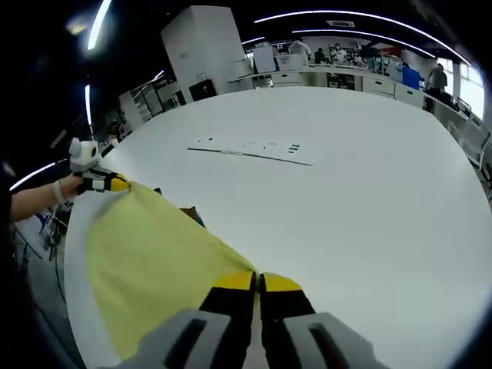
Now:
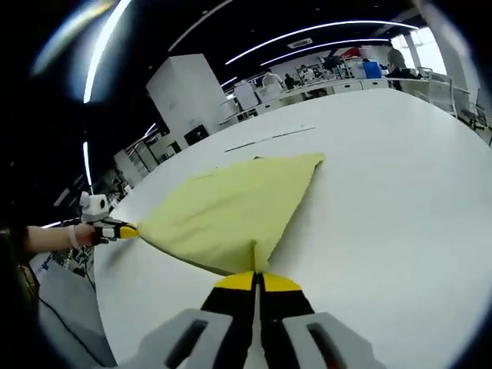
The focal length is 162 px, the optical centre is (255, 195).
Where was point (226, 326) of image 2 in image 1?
on the gripper
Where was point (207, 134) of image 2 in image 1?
[215, 91]
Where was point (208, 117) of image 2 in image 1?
[219, 72]
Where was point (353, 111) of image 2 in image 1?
[382, 146]
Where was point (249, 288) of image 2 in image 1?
on the gripper
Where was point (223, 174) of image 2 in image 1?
[153, 214]
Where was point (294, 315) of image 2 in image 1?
on the gripper
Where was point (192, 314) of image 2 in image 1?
on the gripper
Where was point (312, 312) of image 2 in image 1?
on the gripper
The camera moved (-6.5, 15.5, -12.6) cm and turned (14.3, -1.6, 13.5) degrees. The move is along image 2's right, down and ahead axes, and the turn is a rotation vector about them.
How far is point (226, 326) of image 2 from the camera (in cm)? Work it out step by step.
Match in image 1: it moves with the camera, so can't triangulate
Estimated depth ≈ 4.8 cm
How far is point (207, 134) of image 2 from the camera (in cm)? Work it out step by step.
Match in image 1: (215, 91)
Lens distortion: too large to triangulate
Estimated depth ≈ 259.8 cm
